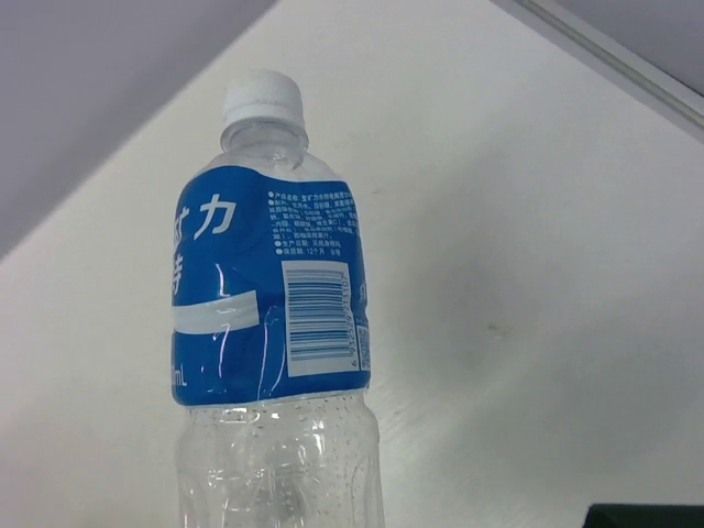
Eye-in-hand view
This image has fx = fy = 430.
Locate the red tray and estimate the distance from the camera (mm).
The camera can't see the red tray from here.
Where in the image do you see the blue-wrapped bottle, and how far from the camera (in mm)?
(271, 298), 113 mm
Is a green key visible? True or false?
false
